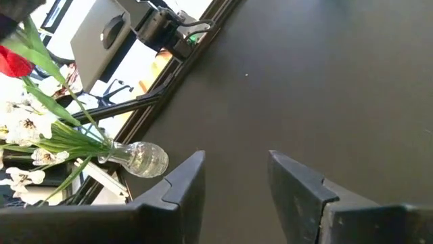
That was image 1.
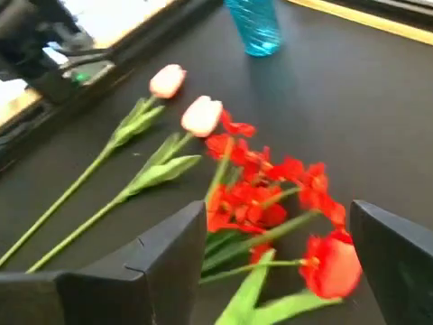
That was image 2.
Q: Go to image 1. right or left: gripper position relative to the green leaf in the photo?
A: right
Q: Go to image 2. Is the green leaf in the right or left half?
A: right
